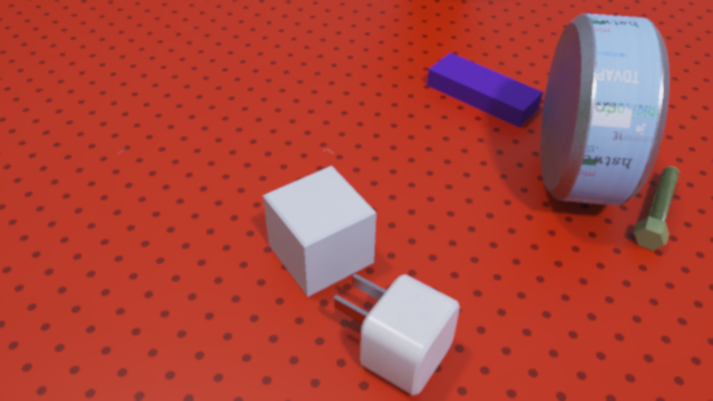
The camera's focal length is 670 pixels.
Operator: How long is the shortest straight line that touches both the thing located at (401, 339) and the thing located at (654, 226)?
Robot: 10 centimeters.
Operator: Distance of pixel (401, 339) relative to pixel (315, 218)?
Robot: 6 centimeters.
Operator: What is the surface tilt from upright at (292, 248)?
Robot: 0 deg.
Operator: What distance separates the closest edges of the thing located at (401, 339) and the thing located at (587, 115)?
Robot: 8 centimeters.
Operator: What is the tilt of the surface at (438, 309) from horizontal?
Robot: 0 deg.
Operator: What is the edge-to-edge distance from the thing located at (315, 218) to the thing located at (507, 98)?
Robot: 12 centimeters.
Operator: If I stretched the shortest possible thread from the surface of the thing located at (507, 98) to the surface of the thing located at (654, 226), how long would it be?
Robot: 8 centimeters.
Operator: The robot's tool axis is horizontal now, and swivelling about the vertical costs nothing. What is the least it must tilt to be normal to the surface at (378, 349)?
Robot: 1 deg.
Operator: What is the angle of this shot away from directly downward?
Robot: 45 deg.
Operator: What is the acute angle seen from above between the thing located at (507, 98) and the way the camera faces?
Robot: 52 deg.
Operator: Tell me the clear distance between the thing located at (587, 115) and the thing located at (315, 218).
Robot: 8 centimeters.
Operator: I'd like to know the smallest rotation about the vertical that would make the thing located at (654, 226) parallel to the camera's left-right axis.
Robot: 61 deg.
